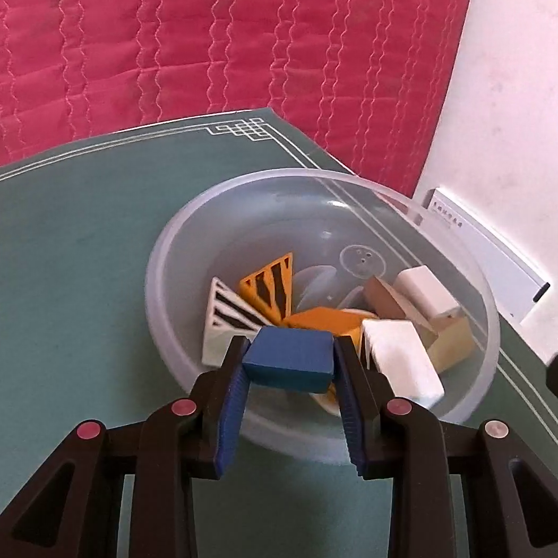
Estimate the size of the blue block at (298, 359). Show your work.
Real size ≈ 3.0 cm
Endpoints: (245, 354), (333, 363)
Apparent size = √((333 − 245)² + (363 − 354)²) = 88 px
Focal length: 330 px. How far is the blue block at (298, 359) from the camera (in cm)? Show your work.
Depth = focal length × real size / apparent size = 330 × 3.0 / 88 = 11.2 cm
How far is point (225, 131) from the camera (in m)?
0.382
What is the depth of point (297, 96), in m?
0.478
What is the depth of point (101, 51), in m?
0.284
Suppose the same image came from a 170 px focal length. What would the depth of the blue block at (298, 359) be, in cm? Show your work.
Depth = focal length × real size / apparent size = 170 × 3.0 / 88 = 5.8 cm
